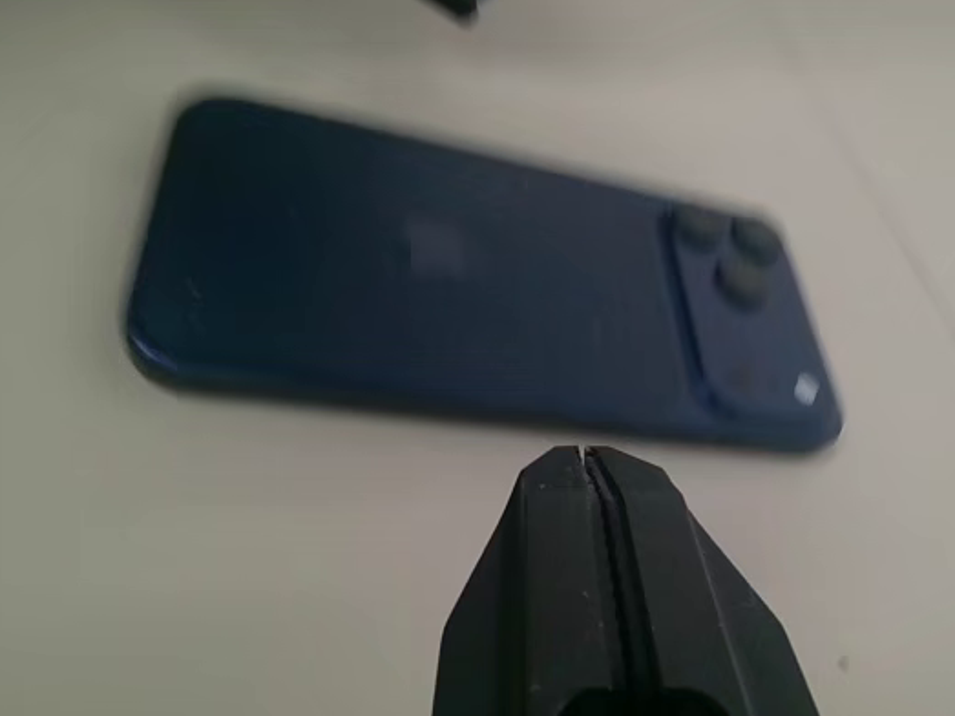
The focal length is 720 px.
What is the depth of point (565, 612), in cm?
6.3
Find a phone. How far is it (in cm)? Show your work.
Position in the image: (619, 335)
Edges: (146, 236), (805, 306)
Size in pixels = sqrt((805 - 146)^2 + (306 - 236)^2) = 663 px
True size: about 16.2 cm
Distance from the camera = focal length * true size / size in pixels = 720 * 16.2 / 663 = 17.6 cm
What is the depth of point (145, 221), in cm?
14.9
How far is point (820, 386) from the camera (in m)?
0.185
